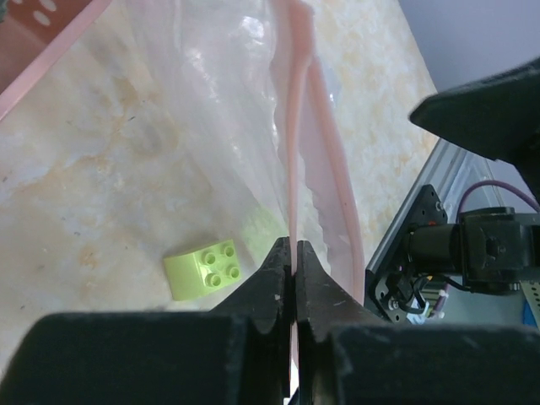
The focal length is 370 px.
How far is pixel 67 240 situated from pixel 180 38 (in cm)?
16.3

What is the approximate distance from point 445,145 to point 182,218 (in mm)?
451

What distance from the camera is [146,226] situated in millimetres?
256

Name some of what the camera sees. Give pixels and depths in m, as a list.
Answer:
- small block [203,268]: 0.258 m

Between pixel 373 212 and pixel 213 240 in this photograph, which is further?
pixel 373 212

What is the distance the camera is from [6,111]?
0.142 meters

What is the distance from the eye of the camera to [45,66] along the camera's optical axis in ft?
0.496

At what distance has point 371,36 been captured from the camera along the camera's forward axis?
0.457 m

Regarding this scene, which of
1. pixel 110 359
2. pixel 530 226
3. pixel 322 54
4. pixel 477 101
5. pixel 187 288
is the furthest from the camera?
pixel 322 54

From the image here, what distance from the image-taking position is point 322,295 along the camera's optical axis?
0.087 metres

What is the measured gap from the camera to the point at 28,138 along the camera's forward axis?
0.218 m

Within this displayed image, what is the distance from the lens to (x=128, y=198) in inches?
9.84

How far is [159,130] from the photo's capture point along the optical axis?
0.268m

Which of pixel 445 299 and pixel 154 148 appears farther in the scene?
pixel 445 299

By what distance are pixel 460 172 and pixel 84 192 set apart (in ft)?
1.811

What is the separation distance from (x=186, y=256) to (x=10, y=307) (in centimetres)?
10.0

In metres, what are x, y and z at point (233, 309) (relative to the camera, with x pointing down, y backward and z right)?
(0.022, -0.077, -0.008)

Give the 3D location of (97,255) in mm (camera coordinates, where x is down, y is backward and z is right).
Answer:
(33, -235, -108)
